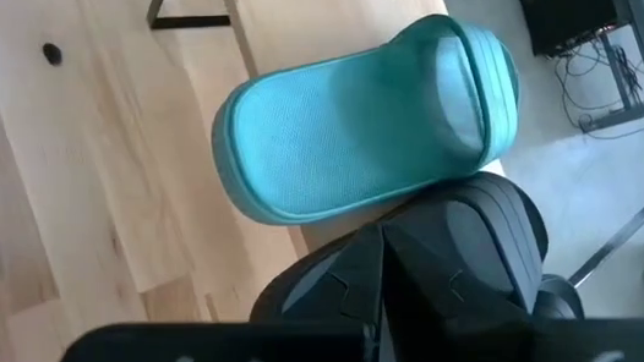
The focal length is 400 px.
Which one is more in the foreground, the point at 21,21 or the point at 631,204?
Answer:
The point at 21,21.
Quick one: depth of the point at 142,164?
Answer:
326 millimeters.
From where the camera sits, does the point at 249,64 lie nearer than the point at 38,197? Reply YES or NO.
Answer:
YES.
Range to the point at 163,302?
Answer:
316 millimeters.
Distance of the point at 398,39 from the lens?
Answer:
250 millimeters.
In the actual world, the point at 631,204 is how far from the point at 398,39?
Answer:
3552 millimeters.
